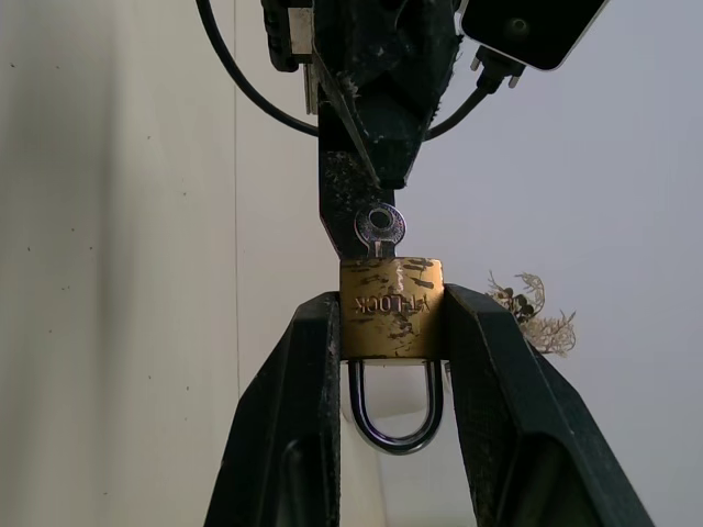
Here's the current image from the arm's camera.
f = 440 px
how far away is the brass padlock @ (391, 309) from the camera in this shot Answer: 95 millimeters
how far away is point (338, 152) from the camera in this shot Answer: 124 millimeters
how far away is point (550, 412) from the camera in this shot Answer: 61 millimeters
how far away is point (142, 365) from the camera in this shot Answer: 236 millimeters
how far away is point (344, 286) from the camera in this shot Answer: 100 millimeters
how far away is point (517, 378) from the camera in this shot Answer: 66 millimeters
